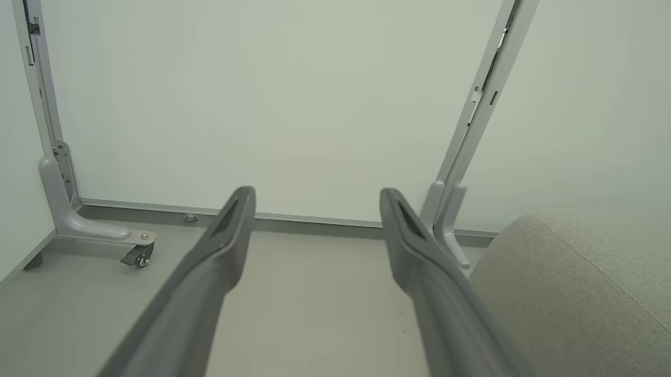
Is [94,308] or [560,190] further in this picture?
[560,190]

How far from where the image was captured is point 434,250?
0.08 m

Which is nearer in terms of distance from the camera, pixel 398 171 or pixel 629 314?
pixel 629 314

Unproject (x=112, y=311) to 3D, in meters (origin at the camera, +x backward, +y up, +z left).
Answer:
(-0.592, -0.251, 0.450)

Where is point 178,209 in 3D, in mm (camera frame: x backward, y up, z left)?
(-798, -56, 417)

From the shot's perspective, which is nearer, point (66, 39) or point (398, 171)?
point (66, 39)

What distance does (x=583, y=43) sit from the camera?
0.76 m

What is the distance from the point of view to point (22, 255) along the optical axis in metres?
0.53

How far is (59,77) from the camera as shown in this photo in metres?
0.59

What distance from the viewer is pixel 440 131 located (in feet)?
2.69

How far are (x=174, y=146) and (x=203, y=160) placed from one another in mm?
74

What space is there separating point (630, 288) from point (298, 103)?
0.66 meters

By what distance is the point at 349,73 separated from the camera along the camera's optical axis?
704 mm

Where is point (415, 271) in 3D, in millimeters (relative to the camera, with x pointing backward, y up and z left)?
(-83, -21, -20)

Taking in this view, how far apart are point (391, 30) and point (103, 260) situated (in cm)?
84.0

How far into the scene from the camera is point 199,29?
602 millimetres

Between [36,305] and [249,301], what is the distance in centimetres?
42.6

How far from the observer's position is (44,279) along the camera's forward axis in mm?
611

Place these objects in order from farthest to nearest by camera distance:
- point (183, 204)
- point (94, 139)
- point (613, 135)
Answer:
point (613, 135), point (183, 204), point (94, 139)

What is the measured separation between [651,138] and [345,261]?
0.95 m

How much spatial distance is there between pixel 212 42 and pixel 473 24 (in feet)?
1.86

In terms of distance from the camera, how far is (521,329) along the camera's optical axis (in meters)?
0.57

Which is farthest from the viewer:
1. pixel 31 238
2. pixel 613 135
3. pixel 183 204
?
pixel 613 135
